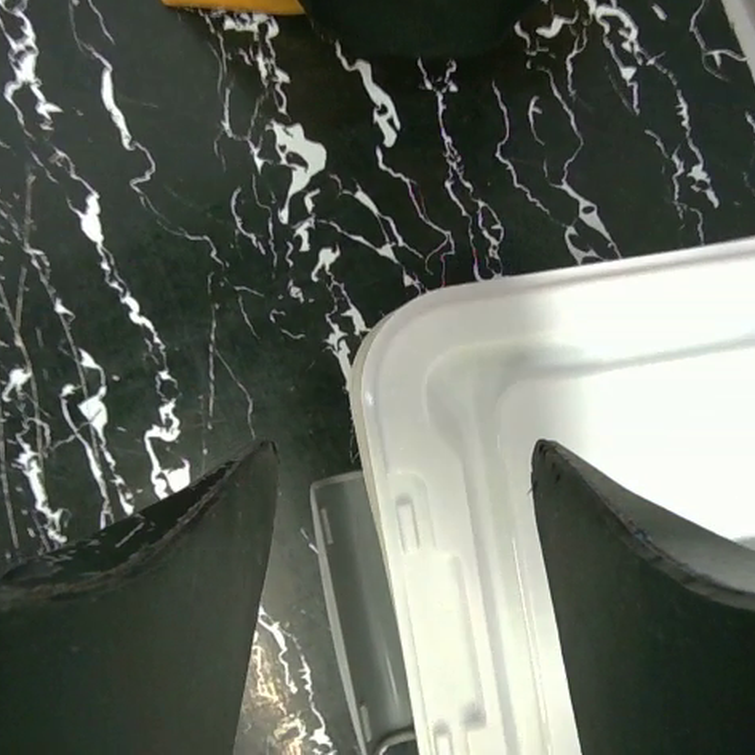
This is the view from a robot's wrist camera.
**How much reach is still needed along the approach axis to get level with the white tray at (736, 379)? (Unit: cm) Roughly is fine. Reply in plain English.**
Projected onto the approach axis, the distance from the fingertips to the white tray at (736, 379) comes to 4 centimetres.

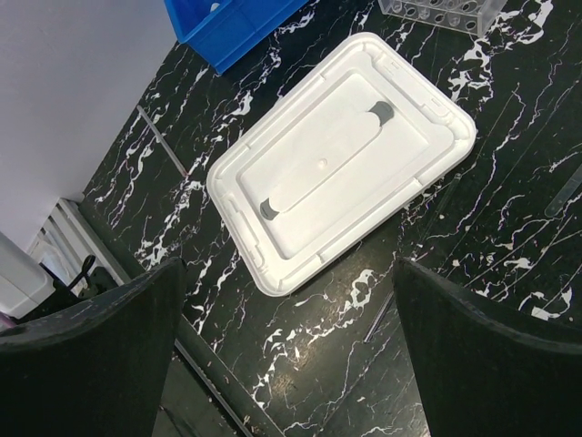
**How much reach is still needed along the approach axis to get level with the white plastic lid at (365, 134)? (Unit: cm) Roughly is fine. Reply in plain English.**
Projected onto the approach axis, the distance from the fingertips to the white plastic lid at (365, 134) comes to 27 centimetres.

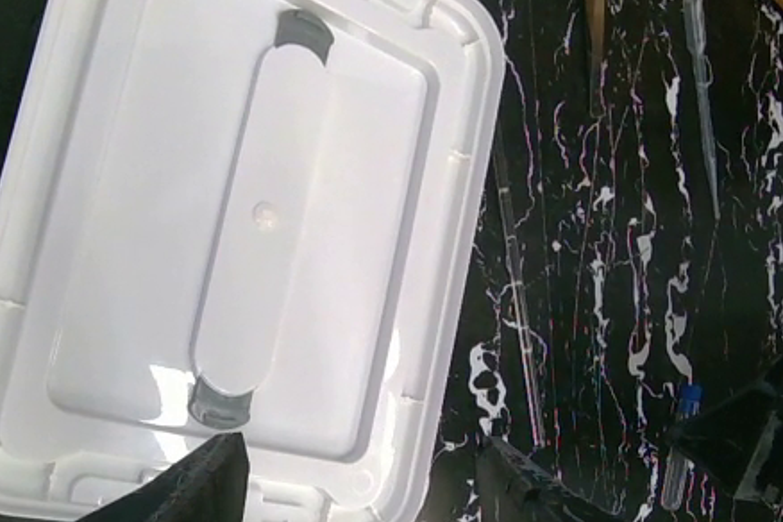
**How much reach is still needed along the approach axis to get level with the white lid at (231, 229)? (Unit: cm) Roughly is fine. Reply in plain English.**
Projected onto the approach axis, the distance from the fingertips to the white lid at (231, 229) comes to 17 centimetres.

